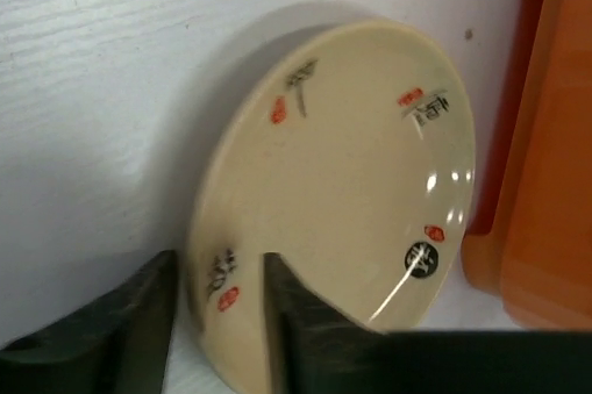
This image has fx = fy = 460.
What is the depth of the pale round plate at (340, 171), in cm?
16.6
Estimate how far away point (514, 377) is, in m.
0.03
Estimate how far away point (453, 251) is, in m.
0.22
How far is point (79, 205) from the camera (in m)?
0.13
